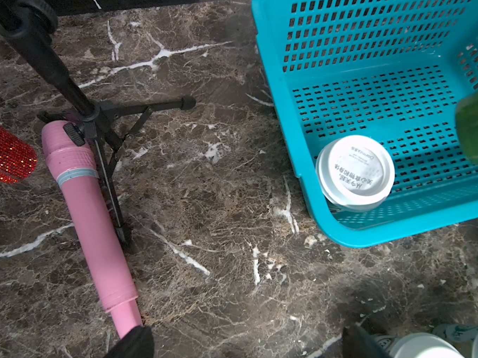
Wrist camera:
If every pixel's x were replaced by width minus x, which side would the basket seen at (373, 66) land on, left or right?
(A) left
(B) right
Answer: (A) left
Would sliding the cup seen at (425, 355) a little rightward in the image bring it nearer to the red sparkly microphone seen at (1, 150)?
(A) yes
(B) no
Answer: (B) no
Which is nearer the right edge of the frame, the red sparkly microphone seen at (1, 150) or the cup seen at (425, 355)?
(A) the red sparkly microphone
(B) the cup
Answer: (B) the cup
